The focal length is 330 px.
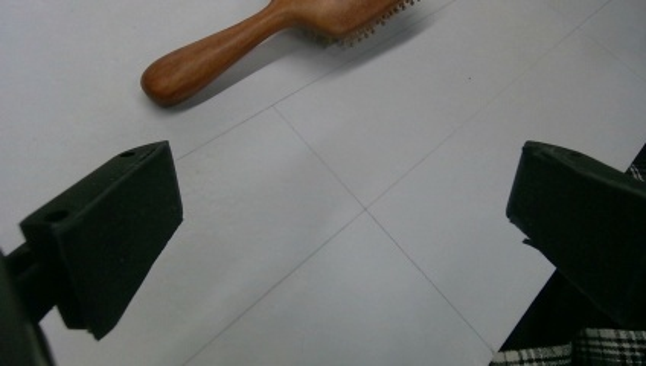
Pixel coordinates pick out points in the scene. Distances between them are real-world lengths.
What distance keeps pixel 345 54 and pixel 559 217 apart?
207 mm

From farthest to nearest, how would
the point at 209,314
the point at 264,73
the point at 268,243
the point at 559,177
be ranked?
the point at 264,73, the point at 268,243, the point at 209,314, the point at 559,177

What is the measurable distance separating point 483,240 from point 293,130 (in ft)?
0.459

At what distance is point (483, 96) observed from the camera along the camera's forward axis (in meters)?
0.257

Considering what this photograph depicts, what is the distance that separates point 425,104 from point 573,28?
0.202 m

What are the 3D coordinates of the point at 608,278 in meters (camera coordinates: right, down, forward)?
(0.058, 0.019, 0.066)

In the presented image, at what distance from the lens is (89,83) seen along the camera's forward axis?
0.664 feet

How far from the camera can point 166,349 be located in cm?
15.2

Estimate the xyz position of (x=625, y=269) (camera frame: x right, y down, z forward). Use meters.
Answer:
(0.058, 0.017, 0.063)

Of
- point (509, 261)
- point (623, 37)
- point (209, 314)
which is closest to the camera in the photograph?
point (209, 314)

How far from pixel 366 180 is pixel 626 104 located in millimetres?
258

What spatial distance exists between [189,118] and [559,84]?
11.74 inches

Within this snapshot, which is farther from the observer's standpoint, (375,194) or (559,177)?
(375,194)

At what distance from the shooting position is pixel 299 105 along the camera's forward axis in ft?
0.734

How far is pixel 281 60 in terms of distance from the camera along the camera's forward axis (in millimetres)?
237

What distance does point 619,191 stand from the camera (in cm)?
6.3

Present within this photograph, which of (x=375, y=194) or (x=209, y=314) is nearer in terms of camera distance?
(x=209, y=314)

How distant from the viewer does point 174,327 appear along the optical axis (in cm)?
15.7

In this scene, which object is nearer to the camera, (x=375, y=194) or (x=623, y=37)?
(x=375, y=194)

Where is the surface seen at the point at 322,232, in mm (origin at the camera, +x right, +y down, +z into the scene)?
(0, 29, 190)

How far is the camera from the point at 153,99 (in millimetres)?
199

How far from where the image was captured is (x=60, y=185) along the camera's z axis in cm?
17.4

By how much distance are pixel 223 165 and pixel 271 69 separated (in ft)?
0.269
